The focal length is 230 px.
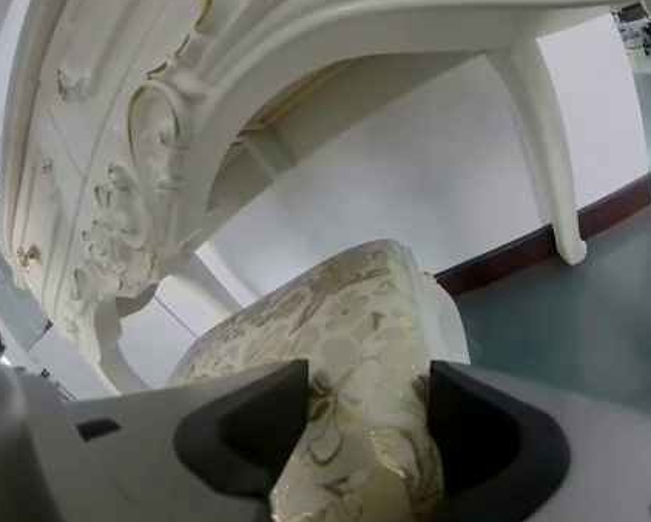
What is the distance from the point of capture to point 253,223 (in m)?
0.650

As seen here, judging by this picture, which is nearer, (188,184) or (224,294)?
(188,184)

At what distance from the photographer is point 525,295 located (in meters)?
0.449

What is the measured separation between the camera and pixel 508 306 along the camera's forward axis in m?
0.469

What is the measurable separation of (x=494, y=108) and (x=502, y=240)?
1.082 ft

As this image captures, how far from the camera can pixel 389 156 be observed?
0.461 meters

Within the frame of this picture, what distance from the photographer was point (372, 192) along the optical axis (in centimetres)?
52.0

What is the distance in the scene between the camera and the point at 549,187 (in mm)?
355

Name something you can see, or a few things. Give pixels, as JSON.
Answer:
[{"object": "stool", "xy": [318, 308]}]

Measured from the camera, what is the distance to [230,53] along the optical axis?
7.0 cm

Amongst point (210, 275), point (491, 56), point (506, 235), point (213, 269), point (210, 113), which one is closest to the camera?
point (210, 113)

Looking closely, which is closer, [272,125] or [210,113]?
[210,113]

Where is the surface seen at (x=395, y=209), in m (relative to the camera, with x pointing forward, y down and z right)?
(0.529, -0.125, 0.168)

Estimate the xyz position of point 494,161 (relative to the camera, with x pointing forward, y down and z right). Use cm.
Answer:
(39.9, -22.1, 36.8)

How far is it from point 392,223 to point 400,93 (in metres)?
0.299

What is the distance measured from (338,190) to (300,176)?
9.9 centimetres

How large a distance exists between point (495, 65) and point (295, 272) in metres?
0.728

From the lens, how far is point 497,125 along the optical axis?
35.5 cm
